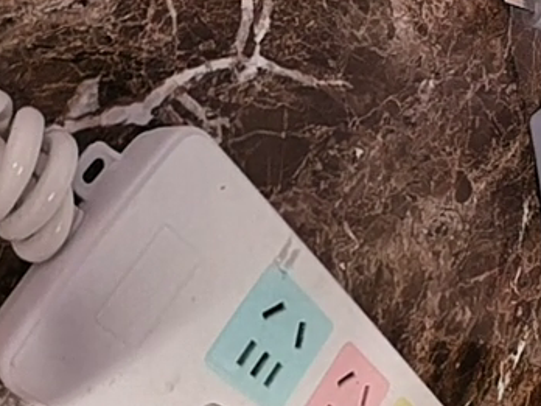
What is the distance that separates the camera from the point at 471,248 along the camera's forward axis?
0.869ft

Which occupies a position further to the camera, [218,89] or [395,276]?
[395,276]

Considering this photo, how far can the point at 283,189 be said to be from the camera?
0.611ft

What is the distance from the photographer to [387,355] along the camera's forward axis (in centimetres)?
17.9

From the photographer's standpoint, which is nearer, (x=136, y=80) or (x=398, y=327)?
(x=136, y=80)

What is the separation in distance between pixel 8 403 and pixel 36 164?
0.233 ft

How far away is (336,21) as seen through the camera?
0.198 meters

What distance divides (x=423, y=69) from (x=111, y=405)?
0.192 m

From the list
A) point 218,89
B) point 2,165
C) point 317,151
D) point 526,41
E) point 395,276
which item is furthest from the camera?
point 526,41

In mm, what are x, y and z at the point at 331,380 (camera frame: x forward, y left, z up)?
(163, -20, -56)

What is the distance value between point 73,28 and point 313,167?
0.318 feet

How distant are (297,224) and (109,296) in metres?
0.088

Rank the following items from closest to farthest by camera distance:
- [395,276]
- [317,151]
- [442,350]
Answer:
[317,151] < [395,276] < [442,350]

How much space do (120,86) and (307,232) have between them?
3.36 inches

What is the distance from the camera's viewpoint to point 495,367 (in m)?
0.294

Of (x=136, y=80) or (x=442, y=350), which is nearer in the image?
(x=136, y=80)

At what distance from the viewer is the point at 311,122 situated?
0.193 m

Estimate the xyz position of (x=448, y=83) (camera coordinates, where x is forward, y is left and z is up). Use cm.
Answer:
(24.6, -8.6, 5.9)

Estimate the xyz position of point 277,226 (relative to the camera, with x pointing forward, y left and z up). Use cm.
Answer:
(14.5, -0.2, -0.6)

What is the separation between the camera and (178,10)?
158mm

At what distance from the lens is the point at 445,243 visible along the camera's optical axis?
24.9 centimetres

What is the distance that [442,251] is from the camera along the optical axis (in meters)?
0.248

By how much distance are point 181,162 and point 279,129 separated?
64mm
